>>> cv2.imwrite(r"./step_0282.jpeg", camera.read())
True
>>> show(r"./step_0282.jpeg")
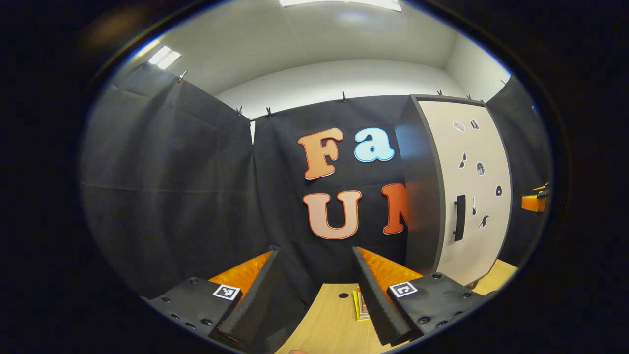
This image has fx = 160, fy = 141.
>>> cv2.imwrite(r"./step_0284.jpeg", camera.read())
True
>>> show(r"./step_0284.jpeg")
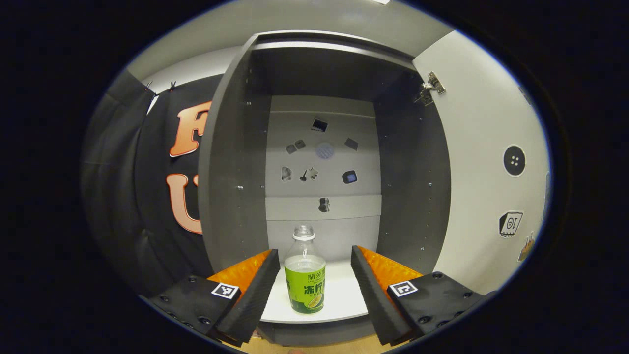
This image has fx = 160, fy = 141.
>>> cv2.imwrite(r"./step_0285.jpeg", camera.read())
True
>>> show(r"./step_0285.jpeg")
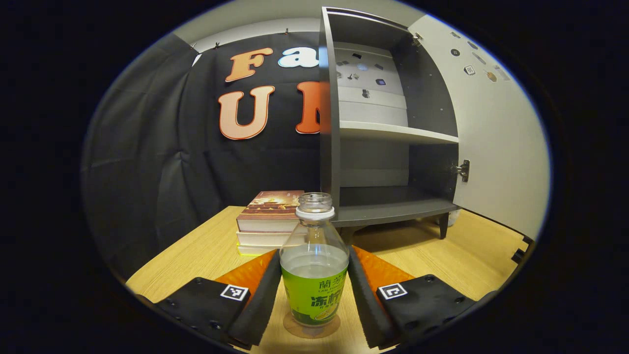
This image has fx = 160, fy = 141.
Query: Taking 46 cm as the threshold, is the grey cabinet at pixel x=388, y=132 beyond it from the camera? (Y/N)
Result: N
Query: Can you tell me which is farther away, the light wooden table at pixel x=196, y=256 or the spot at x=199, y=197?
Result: the spot at x=199, y=197
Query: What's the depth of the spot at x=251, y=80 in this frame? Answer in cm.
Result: 63.4 cm
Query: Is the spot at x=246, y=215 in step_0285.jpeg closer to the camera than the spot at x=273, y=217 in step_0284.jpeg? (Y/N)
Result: Y
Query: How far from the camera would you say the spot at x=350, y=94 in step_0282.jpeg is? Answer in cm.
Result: 97.6 cm
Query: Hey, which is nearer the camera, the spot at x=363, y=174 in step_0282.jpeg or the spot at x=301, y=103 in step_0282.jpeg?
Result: the spot at x=363, y=174 in step_0282.jpeg
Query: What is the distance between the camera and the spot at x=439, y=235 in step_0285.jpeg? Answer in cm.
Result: 36.0 cm
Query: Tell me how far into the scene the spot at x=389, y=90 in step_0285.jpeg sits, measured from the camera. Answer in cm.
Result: 51.5 cm
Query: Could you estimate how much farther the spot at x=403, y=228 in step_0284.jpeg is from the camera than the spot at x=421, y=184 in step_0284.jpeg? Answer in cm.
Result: 5.0 cm
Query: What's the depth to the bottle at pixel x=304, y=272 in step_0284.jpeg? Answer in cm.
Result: 17.7 cm
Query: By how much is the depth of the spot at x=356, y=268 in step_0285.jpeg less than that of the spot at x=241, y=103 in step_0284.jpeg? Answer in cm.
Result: 11.0 cm
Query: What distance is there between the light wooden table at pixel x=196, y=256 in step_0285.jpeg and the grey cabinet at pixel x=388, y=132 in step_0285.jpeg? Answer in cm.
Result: 57.6 cm
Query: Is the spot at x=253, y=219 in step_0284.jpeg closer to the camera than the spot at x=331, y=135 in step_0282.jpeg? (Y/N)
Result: Y
